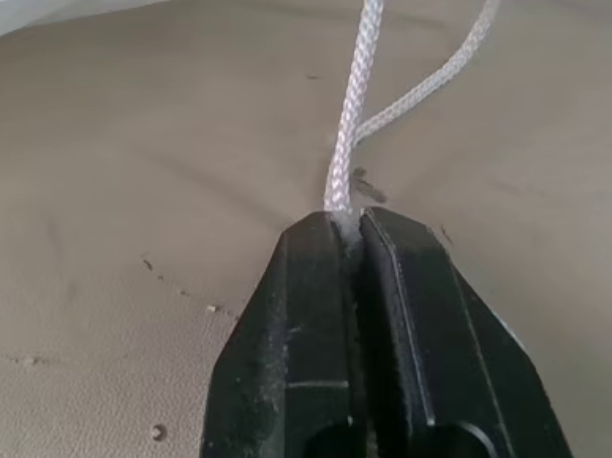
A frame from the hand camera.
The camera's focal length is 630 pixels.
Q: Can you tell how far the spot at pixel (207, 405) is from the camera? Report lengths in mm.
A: 64
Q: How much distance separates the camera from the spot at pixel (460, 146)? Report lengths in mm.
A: 115
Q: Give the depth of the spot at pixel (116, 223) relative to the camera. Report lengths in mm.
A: 107
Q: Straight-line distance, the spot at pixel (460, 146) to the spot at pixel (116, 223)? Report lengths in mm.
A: 63
